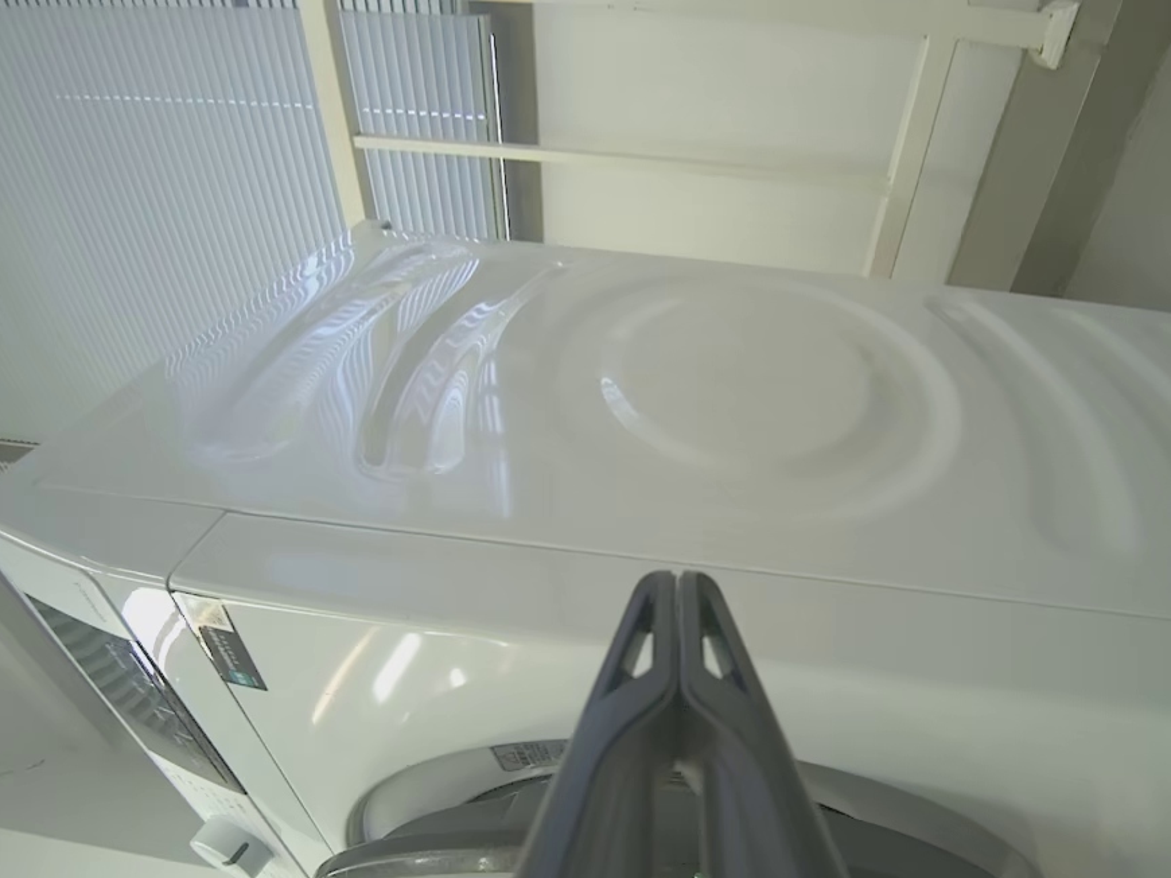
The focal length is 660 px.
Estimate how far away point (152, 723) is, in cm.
35.9
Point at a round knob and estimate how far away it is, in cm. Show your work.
Position in the image: (225, 846)
Edge pixels: (201, 828), (260, 871)
Apparent size = sqrt((260 - 201)^2 + (871 - 828)^2) = 73 px
True size ≈ 4.9 cm
Depth = focal length * true size / apparent size = 660 * 4.9 / 73 = 44.3 cm
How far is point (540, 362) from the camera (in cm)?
41.4
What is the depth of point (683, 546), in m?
0.303
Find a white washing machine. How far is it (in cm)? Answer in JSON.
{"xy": [1128, 614], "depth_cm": 28.6}
